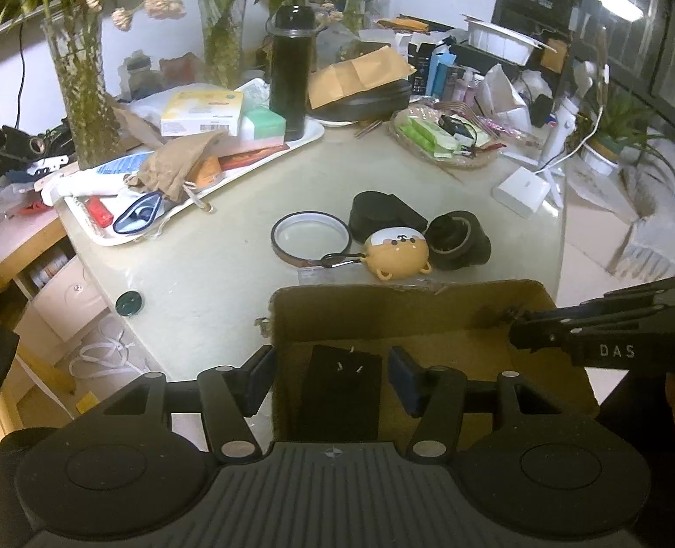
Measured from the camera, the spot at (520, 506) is 39mm away.
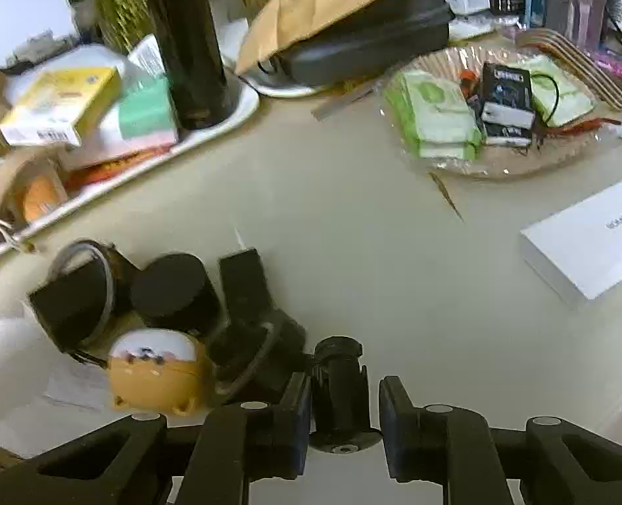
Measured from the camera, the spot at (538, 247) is 328mm away.
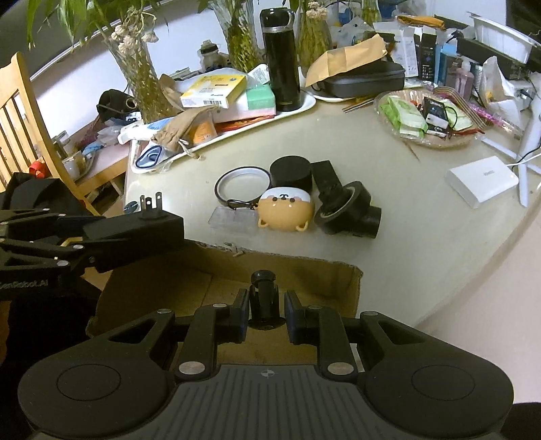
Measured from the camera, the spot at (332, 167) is 361mm away.
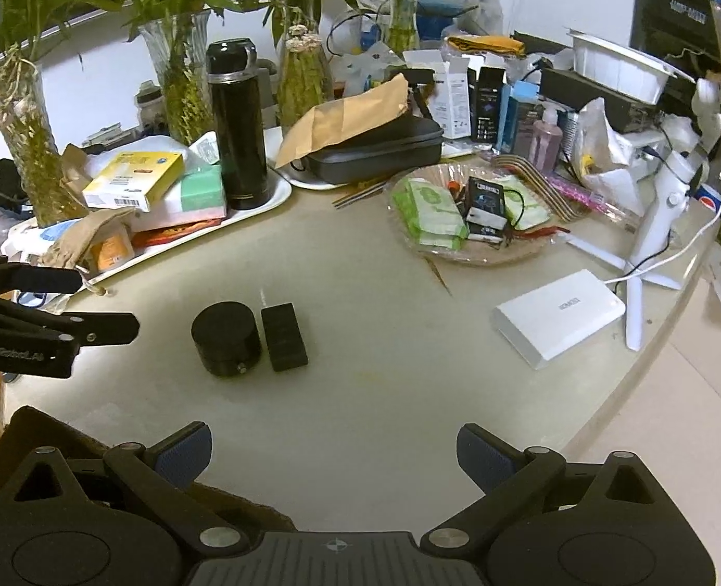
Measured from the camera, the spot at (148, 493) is 56mm away.
